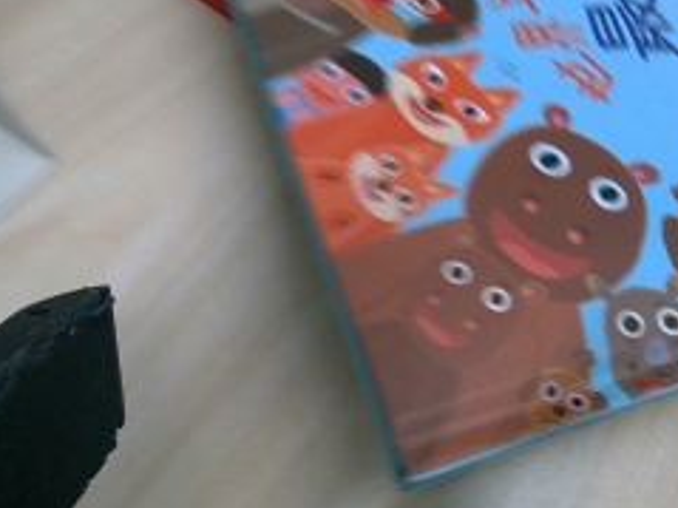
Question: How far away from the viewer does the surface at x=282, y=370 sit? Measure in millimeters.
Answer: 153 mm from the camera.

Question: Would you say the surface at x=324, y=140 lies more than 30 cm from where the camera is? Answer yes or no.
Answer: No.

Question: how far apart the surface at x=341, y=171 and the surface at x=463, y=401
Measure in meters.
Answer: It comes to 0.057 m.

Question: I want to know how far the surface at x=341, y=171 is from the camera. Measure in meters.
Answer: Estimated at 0.140 m.

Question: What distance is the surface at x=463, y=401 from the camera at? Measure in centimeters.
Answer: Maybe 11.6 cm.

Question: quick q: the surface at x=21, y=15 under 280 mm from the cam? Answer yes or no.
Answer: Yes.

